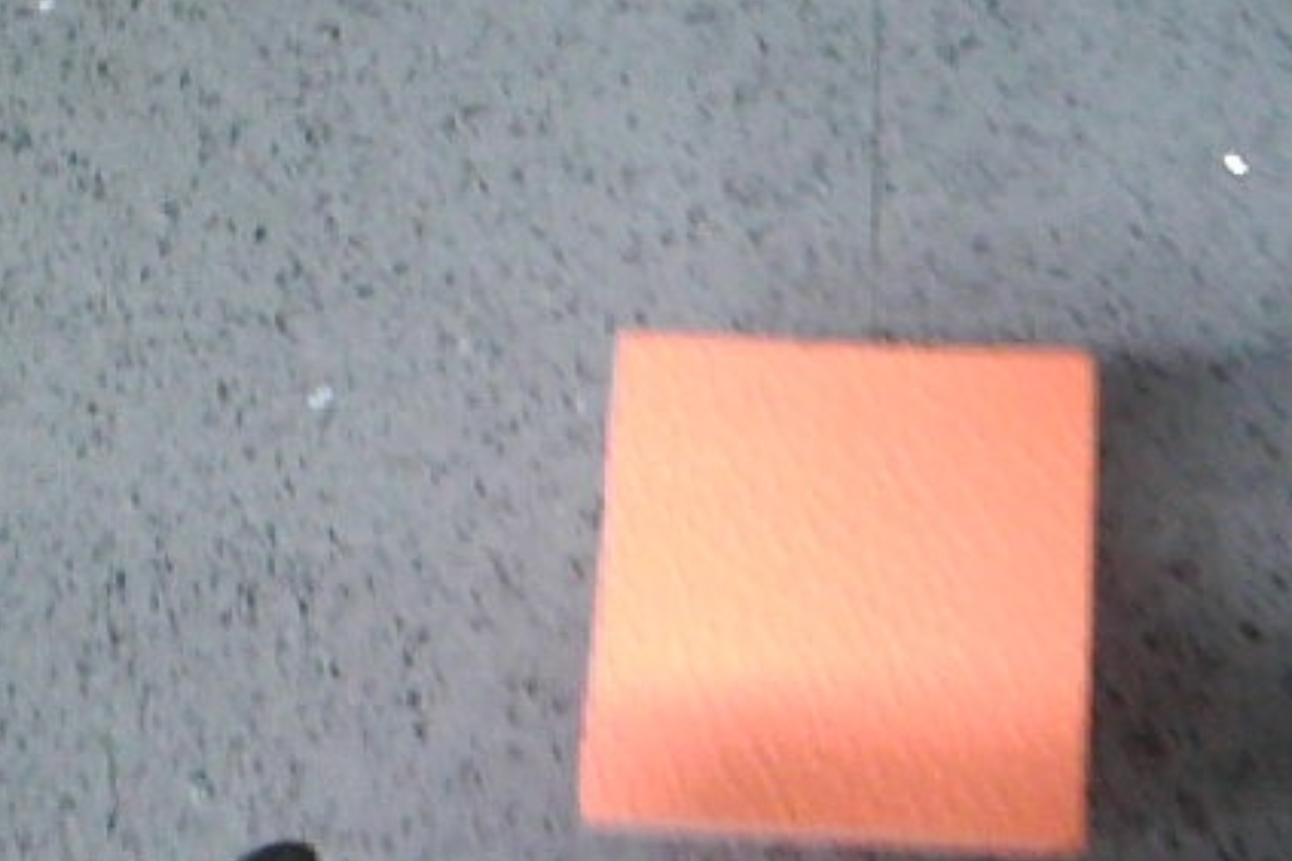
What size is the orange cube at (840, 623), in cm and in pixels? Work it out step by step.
Physical size ≈ 6.1 cm
Edges: (831, 842), (852, 345)
Size in the image = √((852 - 831)² + (842 - 345)²) = 497 px
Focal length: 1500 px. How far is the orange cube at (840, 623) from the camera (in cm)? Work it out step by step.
Distance from the camera = focal length × physical size / size in the image = 1500 × 6.1 / 497 = 18.4 cm
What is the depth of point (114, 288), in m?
0.266
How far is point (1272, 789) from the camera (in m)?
0.232
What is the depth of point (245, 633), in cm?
25.0
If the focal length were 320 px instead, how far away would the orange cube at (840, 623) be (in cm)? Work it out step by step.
Distance from the camera = focal length × physical size / size in the image = 320 × 6.1 / 497 = 3.9 cm
